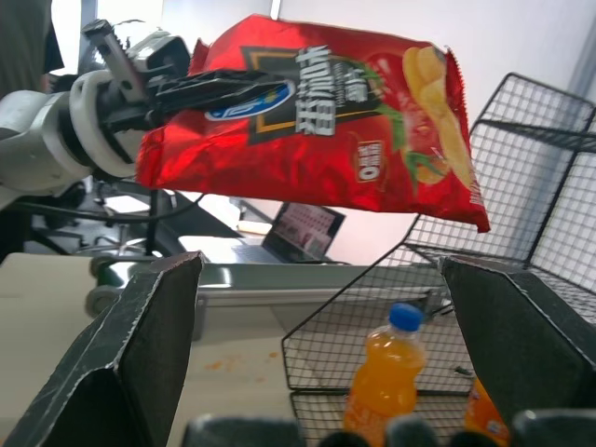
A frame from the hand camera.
the depth at point (182, 122), in millimetres? No need to be exact. Write numbers in words. two hundred ten millimetres
What is the Euclidean distance between point (131, 350) and point (401, 321), in millimetres? No need to be exact. Write numbers in words. two hundred ninety-two millimetres
depth from camera for point (490, 333)
Give it in millimetres. No need to be exact. Write numbers in words. eighty-one millimetres
Which is the more distant of point (401, 321) and point (112, 318)? point (401, 321)
Camera-to-point (142, 341) range, in millimetres? No need to be exact. Write numbers in words. sixty-four millimetres
Find the depth of point (43, 163). Give it in millimetres. No need to be exact. Write numbers in words. two hundred fifty-five millimetres
what's the real distance point (43, 163) to point (142, 341)
Give it in millimetres. No need to be exact. Write numbers in words. two hundred fifty millimetres
What is the distance between point (112, 318) and point (182, 122), measured point to point, in millimetres? No need to be exact. Write numbers in words. one hundred sixty-six millimetres
